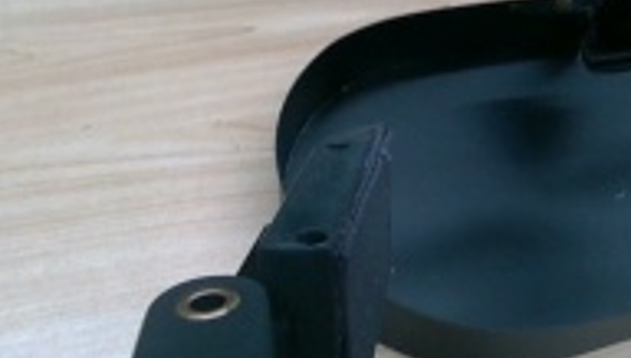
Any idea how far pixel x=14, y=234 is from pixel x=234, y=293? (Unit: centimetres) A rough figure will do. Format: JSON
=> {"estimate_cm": 22}
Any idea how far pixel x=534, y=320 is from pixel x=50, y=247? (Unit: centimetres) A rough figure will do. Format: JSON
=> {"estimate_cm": 17}
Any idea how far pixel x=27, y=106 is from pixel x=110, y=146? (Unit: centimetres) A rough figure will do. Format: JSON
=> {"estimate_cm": 4}
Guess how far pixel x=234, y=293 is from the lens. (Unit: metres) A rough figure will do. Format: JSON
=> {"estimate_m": 0.07}
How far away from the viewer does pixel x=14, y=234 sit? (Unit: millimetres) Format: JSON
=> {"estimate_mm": 268}
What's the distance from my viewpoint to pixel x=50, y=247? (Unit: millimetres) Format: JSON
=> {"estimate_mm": 264}
